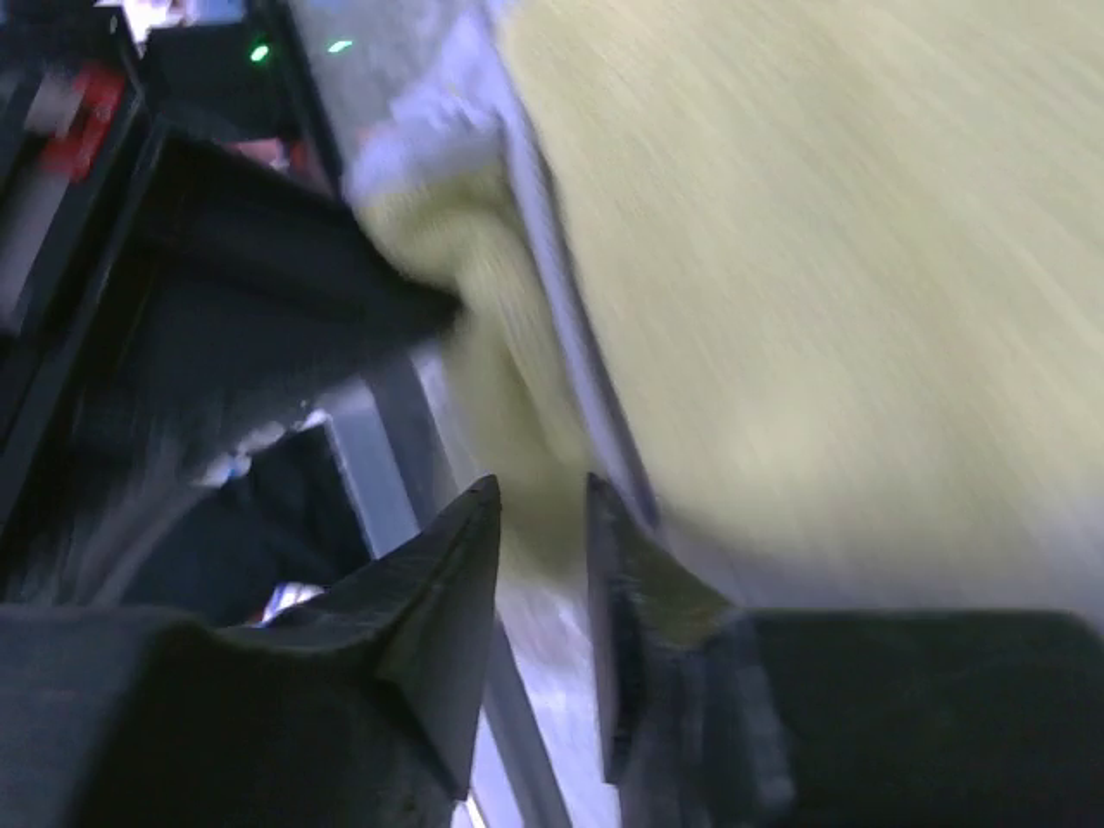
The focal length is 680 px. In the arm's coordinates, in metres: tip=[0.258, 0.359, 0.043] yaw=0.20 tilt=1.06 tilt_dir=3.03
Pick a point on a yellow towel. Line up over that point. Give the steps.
Yellow towel: at (834, 202)
Where the gripper would land: (634, 459)
Offset right in the image ≈ 0.039 m
Offset up in the image ≈ 0.071 m
Image right, in the arm's axes = (cos(yaw), sin(yaw)) = (cos(0.20), sin(0.20)) = (0.980, 0.199)
Image up, in the arm's axes = (-sin(yaw), cos(yaw)) = (-0.199, 0.980)
Move = offset right · image right + offset up · image up = 0.039 · (0.980, 0.199) + 0.071 · (-0.199, 0.980) = (0.024, 0.077) m
Target = tip + move = (0.258, 0.359) + (0.024, 0.077) = (0.282, 0.436) m
Distance to move = √(0.024² + 0.077²) = 0.081 m
Lined up already (within 0.02 m)? 0.081 ≥ 0.02, so no
